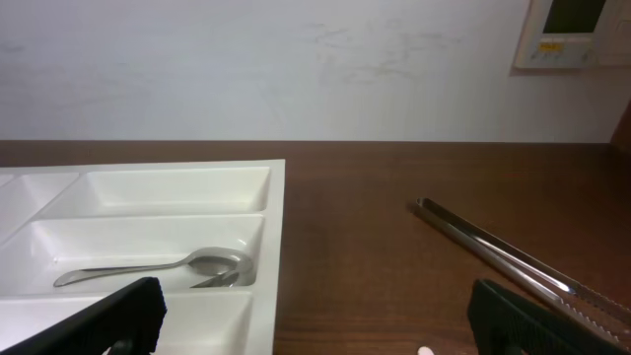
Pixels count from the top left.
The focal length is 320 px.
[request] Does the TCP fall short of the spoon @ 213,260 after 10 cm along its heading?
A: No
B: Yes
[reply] B
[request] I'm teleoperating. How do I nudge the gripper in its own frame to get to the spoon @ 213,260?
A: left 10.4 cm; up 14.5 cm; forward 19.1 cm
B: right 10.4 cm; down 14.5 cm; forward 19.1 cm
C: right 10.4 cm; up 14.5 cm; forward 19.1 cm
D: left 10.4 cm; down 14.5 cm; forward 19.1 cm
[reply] D
